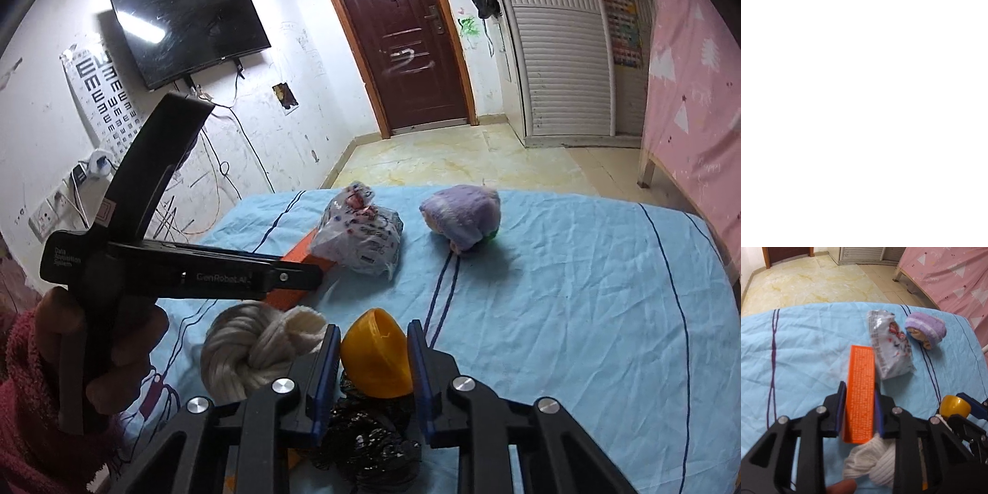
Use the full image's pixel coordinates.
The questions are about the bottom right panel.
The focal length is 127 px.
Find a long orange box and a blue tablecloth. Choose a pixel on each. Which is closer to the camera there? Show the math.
Long orange box: pixel (861, 389), depth ≈ 10.5 cm
Blue tablecloth: pixel (795, 359), depth ≈ 12.8 cm
Comparison: 10.5 < 12.8
Answer: long orange box
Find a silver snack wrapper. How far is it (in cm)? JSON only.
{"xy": [889, 351], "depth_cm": 11.5}
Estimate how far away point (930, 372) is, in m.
0.15
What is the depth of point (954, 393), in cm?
14.9
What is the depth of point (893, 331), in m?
0.12
